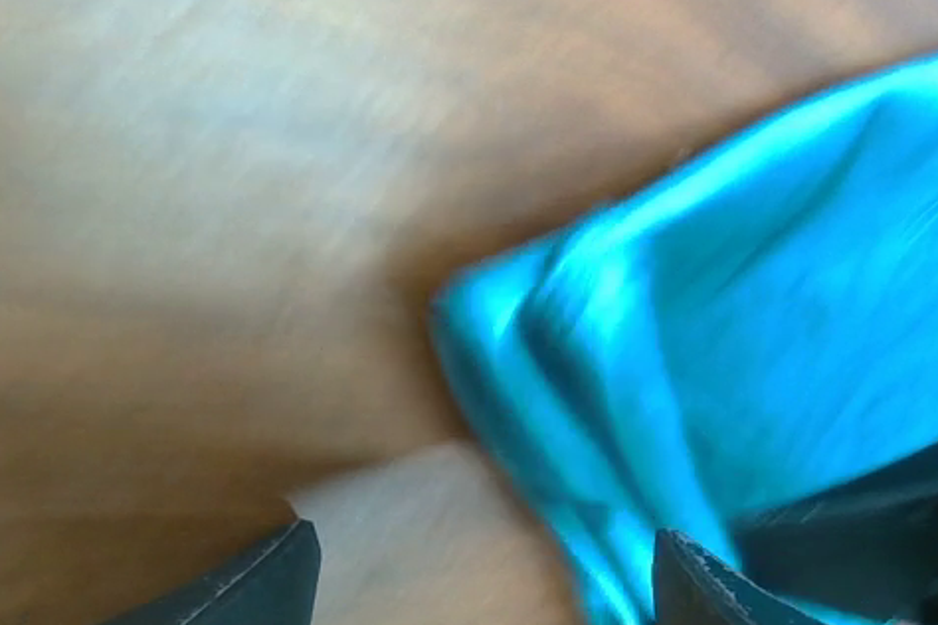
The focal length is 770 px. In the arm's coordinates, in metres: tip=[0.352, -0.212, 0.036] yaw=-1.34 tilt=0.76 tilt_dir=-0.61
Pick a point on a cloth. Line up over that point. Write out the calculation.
Cloth: at (857, 275)
Spot straight below the gripper: (420, 500)
Gap right in the picture ~ 0.156 m
Gap up in the picture ~ 0.033 m
Picture right, in the arm's axes = (cos(yaw), sin(yaw)) = (cos(-1.34), sin(-1.34)) = (0.229, -0.973)
Picture up, in the arm's axes = (-sin(yaw), cos(yaw)) = (0.973, 0.229)
Move = gap right * picture right + gap up * picture up = 0.156 * (0.229, -0.973) + 0.033 * (0.973, 0.229) = (0.068, -0.144) m
Goal = tip + move = (0.352, -0.212) + (0.068, -0.144) = (0.420, -0.356) m
Distance to move = sqrt(0.068**2 + (-0.144)**2) = 0.159 m
Already lined up (within 0.02 m)? 0.159 >= 0.02, so no
